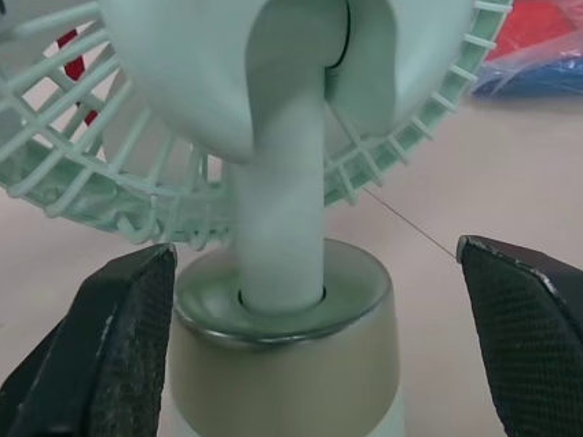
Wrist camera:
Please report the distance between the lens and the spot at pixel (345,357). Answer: 12.1 cm
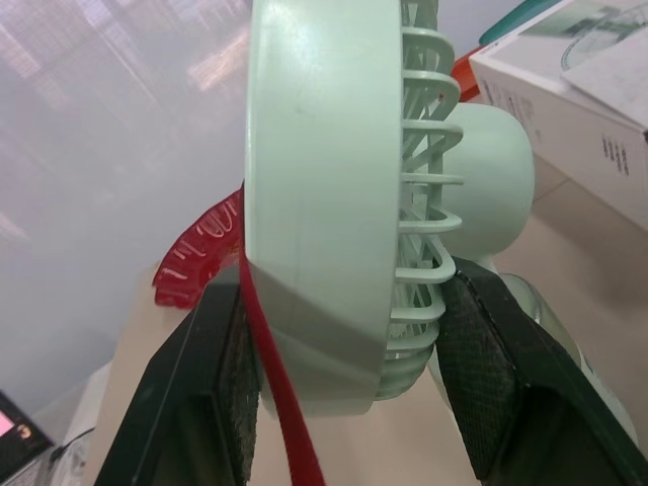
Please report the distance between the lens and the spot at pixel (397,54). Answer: 6.5 cm
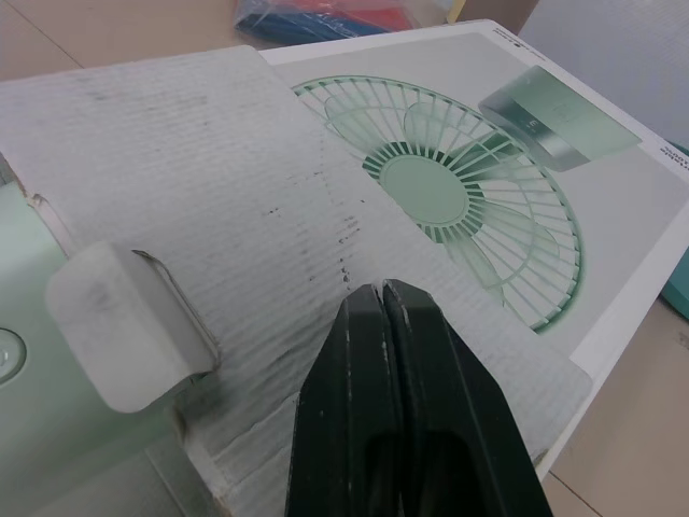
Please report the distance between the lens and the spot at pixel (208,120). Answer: 11.9 cm
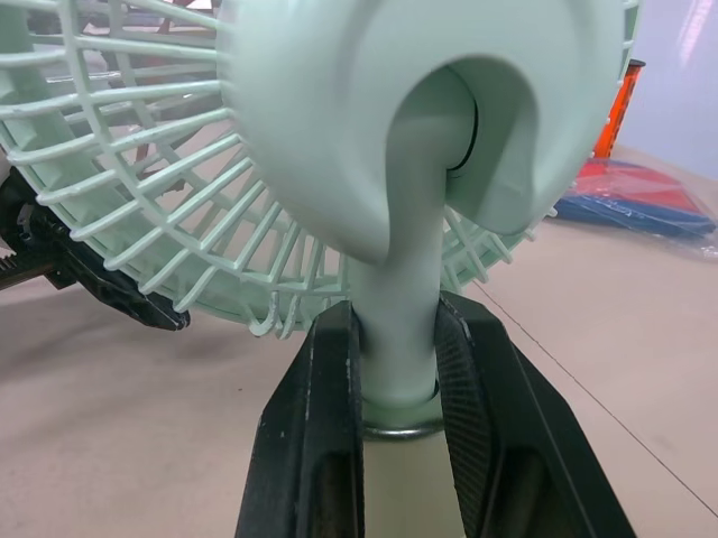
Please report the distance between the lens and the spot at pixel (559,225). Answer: 39.0 cm
